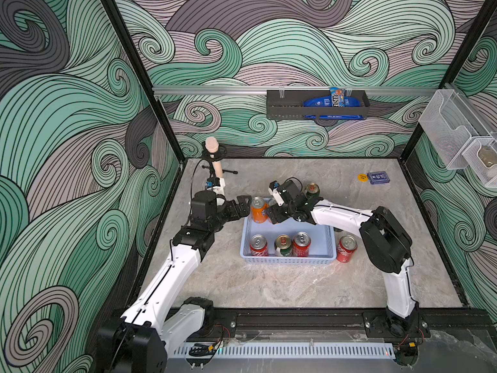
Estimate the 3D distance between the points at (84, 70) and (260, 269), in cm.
83.1
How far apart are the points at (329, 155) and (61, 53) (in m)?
1.077
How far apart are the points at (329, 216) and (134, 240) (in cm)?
74.6
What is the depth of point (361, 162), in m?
1.228
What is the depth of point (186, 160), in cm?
125.7
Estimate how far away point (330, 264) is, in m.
0.872
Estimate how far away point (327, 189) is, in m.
1.104
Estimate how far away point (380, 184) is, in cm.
113.4
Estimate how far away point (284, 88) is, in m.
0.962
